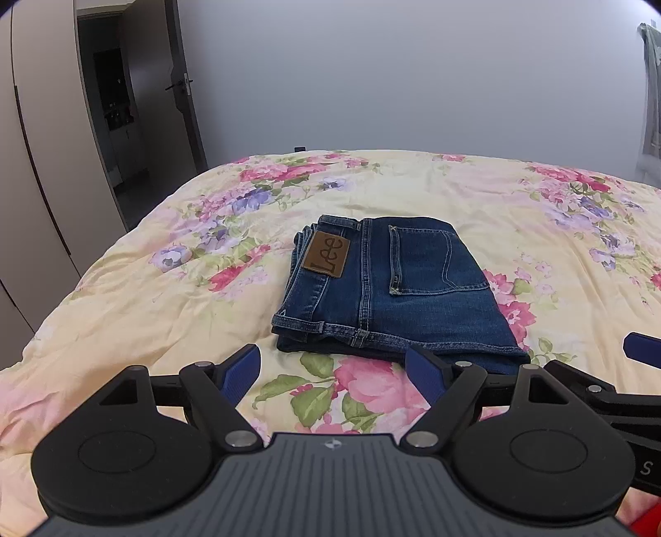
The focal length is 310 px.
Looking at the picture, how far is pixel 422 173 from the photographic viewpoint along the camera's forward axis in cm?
70.1

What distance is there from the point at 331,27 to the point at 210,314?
75.57 inches

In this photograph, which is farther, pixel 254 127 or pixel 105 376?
pixel 254 127

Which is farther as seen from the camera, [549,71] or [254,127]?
[254,127]

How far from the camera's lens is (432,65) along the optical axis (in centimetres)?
143.1

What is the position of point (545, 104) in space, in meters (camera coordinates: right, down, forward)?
(1.291, -1.033, 1.303)

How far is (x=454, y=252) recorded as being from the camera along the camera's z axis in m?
0.42

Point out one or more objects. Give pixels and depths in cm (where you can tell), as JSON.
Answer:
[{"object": "open doorway", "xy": [124, 103]}, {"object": "wardrobe", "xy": [37, 165]}, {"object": "garment", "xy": [427, 310], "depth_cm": 31.7}, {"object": "floral bedspread", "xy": [165, 289], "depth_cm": 42.1}]

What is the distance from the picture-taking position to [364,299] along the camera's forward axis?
1.109ft

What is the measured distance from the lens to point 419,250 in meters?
0.41

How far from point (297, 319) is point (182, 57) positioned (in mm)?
2136

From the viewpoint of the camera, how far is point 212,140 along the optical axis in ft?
7.01

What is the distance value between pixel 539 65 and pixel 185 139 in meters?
2.40

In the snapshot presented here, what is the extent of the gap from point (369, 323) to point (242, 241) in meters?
0.32

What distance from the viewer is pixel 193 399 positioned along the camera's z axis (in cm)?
7.3

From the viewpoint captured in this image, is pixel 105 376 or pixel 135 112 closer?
pixel 105 376

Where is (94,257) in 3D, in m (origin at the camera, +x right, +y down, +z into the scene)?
(-1.324, -0.102, 1.344)

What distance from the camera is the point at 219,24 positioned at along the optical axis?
154.0 cm
